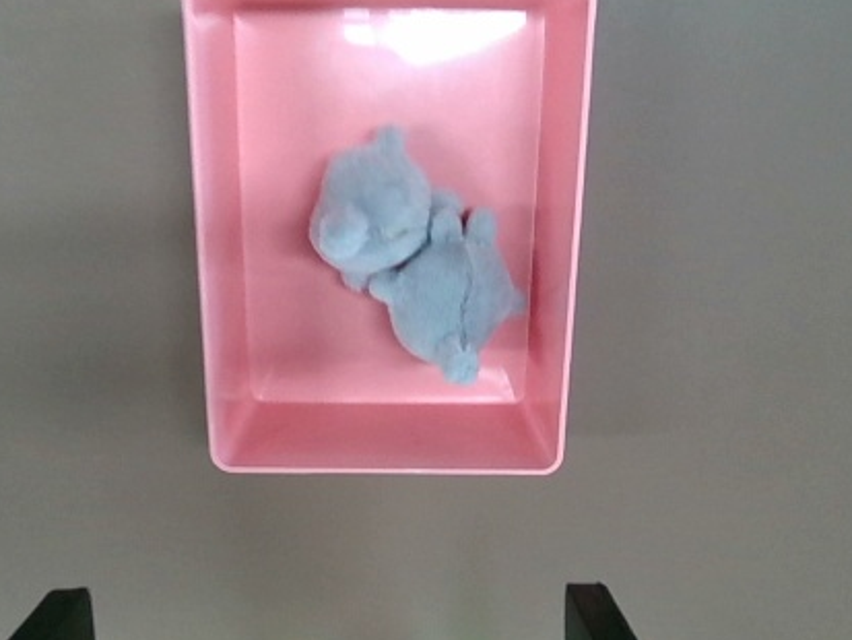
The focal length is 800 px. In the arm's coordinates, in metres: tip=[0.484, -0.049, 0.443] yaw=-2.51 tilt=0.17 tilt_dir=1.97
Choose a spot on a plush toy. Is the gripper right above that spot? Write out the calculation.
Plush toy: pixel (405, 250)
Spot straight below the gripper: (382, 235)
Offset right in the picture ~ 0.015 m
Offset up in the picture ~ -0.012 m
Picture right, in the arm's axes = (cos(yaw), sin(yaw)) = (cos(-2.51), sin(-2.51)) = (-0.807, -0.590)
Picture up, in the arm's axes = (-sin(yaw), cos(yaw)) = (0.590, -0.807)
Move = offset right * picture right + offset up * picture up = 0.015 * (-0.807, -0.590) + (-0.012) * (0.590, -0.807) = (-0.019, 0.001) m
New position = tip + move = (0.484, -0.049) + (-0.019, 0.001) = (0.465, -0.048) m
Distance to move = sqrt((-0.019)**2 + 0.001**2) = 0.019 m
Lined up (within 0.02 m)? 0.019 < 0.02, so yes
